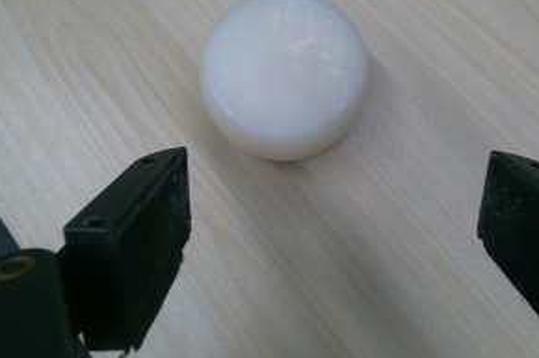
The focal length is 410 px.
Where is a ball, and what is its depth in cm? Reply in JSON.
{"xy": [285, 75], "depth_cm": 14.8}
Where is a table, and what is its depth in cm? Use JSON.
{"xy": [476, 30], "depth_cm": 19.3}
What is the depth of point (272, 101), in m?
0.15
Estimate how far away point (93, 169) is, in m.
0.17
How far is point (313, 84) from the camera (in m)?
0.15
